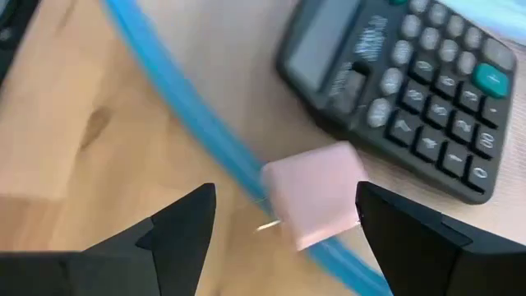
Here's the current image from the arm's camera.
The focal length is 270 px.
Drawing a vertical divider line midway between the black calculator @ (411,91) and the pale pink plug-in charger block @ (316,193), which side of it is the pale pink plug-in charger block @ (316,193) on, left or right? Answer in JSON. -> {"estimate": "left"}
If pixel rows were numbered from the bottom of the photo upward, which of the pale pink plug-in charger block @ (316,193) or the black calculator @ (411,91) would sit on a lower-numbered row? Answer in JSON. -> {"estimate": "the pale pink plug-in charger block"}
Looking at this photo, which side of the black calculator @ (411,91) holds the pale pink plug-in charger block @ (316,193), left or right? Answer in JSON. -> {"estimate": "left"}
